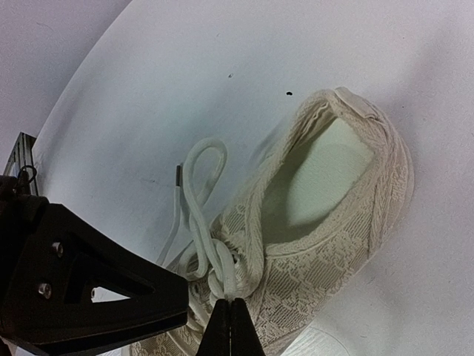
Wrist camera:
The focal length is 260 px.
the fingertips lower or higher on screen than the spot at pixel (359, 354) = higher
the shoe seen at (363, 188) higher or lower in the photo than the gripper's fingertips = higher
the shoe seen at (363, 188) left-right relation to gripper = right
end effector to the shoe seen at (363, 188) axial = 1 centimeter
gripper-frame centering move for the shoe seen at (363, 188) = 4.4 cm to the right, then 4.8 cm up
